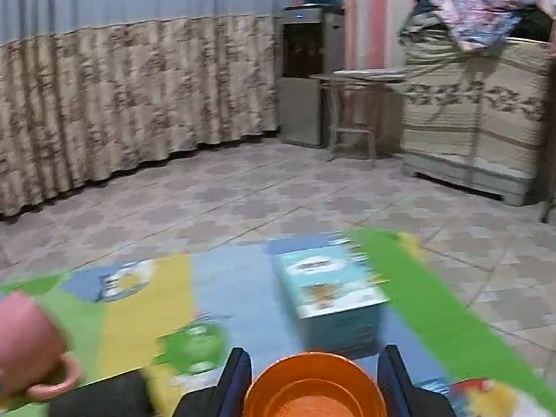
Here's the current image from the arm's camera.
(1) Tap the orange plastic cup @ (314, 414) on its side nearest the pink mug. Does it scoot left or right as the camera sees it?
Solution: right
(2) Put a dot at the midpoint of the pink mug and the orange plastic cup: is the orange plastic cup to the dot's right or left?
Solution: right
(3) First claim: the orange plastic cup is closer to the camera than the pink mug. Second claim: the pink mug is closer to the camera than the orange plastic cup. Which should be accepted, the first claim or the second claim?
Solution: the first claim
